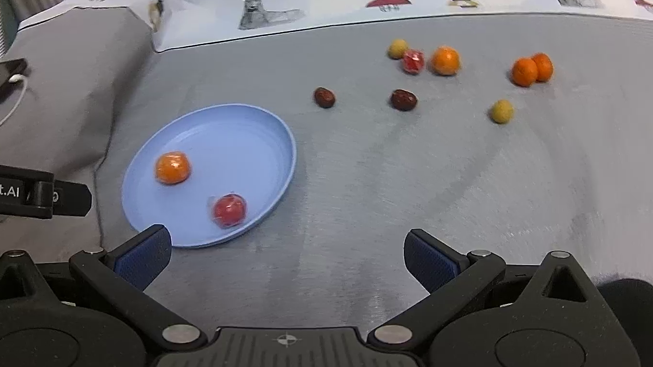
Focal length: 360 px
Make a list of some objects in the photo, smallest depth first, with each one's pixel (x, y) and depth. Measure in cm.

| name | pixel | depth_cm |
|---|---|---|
| red wrapped candy | [230, 210] | 32.7 |
| small yellow fruit | [502, 111] | 34.8 |
| orange tangerine | [544, 65] | 36.9 |
| orange tangerine | [525, 71] | 37.2 |
| orange tangerine | [171, 168] | 37.7 |
| dark red date | [403, 100] | 39.6 |
| blue plate | [248, 151] | 40.1 |
| orange tangerine | [445, 60] | 41.5 |
| dark red date | [325, 98] | 43.2 |
| red wrapped candy | [413, 60] | 43.5 |
| small yellow fruit | [397, 49] | 46.6 |

